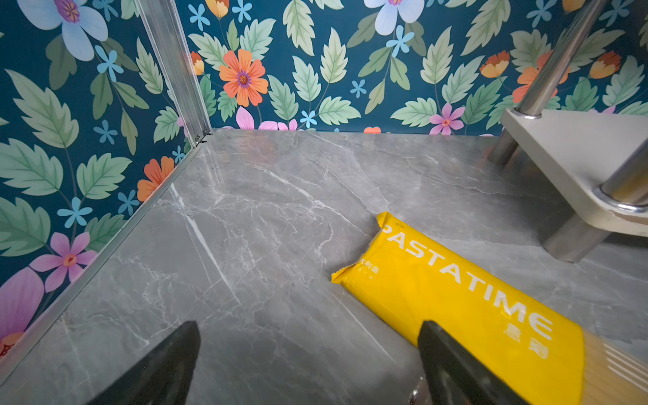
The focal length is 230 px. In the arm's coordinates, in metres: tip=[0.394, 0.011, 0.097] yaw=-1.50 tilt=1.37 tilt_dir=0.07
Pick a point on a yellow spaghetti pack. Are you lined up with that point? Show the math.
Yellow spaghetti pack: at (410, 279)
Where the gripper would land if lowered vertically: (315, 394)
Gap right in the picture ≈ 0.077 m
Gap up in the picture ≈ 0.064 m
Picture right, in the arm's axes = (cos(yaw), sin(yaw)) = (cos(-1.50), sin(-1.50)) = (0.071, -0.997)
Picture up, in the arm's axes = (-sin(yaw), cos(yaw)) = (0.997, 0.071)
Move = gap right × picture right + gap up × picture up = 0.077 × (0.071, -0.997) + 0.064 × (0.997, 0.071) = (0.069, -0.072) m
New position = tip + move = (0.394, 0.011) + (0.069, -0.072) = (0.463, -0.061) m
Length of the move = √(0.069² + (-0.072)²) = 0.100 m
Lined up (within 0.02 m)? 0.100 ≥ 0.02, so no
